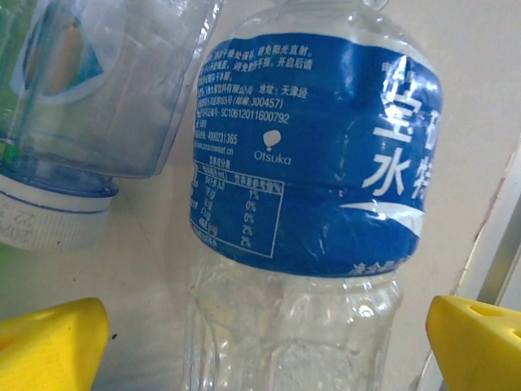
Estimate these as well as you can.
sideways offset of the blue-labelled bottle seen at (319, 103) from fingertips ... 1 cm right
